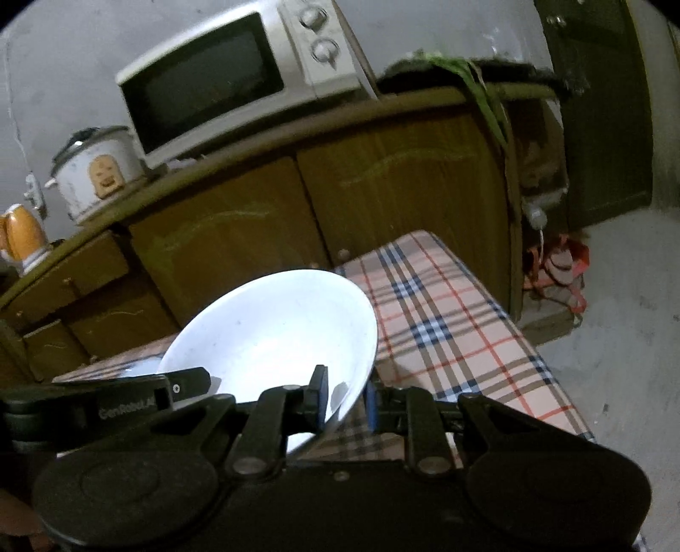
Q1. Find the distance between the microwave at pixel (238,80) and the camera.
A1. About 17.9 in.

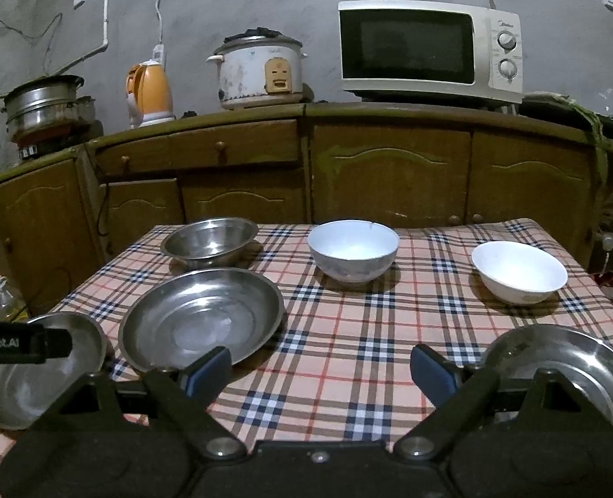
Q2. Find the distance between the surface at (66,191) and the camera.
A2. About 35.5 in.

